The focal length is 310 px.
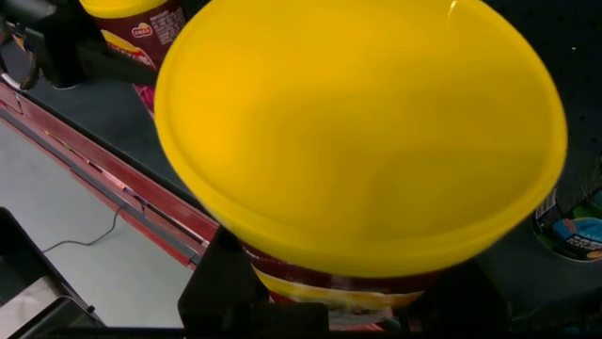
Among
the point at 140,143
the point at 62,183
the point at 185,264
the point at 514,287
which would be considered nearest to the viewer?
the point at 514,287

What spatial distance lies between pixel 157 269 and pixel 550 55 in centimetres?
140.4

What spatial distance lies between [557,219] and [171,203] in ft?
1.32

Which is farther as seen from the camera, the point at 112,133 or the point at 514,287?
the point at 112,133

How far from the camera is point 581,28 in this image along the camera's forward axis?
11.17 inches

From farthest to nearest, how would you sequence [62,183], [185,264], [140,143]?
1. [62,183]
2. [185,264]
3. [140,143]

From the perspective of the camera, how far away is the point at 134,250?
1.35 metres

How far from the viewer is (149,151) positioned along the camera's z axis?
0.42 meters

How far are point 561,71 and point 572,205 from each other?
0.15 meters

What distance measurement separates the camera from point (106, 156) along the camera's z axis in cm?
43.5

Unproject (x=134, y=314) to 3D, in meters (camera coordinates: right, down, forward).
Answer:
(-0.660, 0.579, 1.218)

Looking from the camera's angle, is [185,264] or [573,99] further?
[185,264]

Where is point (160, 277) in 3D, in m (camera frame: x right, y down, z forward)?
(-0.577, 0.450, 1.270)

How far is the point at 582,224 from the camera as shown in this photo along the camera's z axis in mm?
248

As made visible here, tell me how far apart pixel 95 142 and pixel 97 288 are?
1.16m

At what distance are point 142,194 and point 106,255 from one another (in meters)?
1.20

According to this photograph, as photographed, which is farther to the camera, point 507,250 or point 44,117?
point 44,117

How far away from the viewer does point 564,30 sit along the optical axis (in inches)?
11.44

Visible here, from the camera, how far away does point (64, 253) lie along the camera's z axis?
1404mm

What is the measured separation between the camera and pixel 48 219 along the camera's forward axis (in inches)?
59.07

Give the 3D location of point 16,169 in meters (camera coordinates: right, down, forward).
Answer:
(-1.553, 0.008, 1.680)

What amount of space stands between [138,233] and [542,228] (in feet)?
4.83

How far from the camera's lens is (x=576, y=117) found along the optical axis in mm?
339
